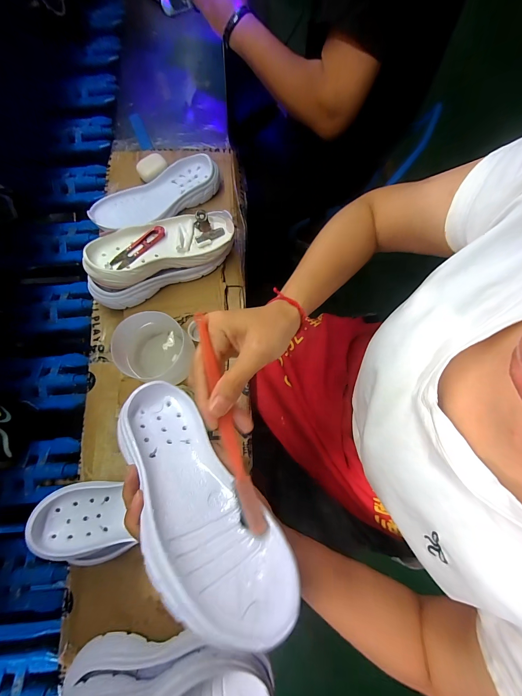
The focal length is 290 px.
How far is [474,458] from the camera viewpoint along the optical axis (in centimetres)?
18.6

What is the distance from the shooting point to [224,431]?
26.6cm

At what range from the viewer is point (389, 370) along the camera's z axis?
0.27 m

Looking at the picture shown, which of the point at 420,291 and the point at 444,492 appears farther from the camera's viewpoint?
the point at 420,291

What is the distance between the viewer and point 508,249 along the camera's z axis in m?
0.21

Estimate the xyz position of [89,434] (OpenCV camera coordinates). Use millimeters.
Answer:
(-257, 130, 428)

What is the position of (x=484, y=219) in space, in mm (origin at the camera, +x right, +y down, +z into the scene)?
(179, -102, 228)

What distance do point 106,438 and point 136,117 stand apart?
0.65 m

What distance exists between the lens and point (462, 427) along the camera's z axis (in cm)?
19.7

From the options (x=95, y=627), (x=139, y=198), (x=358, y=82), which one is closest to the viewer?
(x=95, y=627)

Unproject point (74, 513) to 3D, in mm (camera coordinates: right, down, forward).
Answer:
(-224, 200, 343)

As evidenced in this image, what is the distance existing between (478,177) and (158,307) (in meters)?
0.42

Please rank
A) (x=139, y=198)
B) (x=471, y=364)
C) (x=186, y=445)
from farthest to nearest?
(x=139, y=198) → (x=186, y=445) → (x=471, y=364)

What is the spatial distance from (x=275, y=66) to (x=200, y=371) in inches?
22.59

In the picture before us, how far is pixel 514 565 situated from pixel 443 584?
5.9 cm

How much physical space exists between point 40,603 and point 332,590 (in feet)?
1.42

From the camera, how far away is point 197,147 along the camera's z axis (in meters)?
0.60

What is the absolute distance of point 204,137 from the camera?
612 millimetres

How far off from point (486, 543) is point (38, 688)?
58.6 centimetres

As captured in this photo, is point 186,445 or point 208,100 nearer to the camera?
point 186,445

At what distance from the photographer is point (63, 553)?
312 mm

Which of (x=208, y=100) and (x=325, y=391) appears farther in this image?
(x=208, y=100)

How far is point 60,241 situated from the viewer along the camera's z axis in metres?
0.56
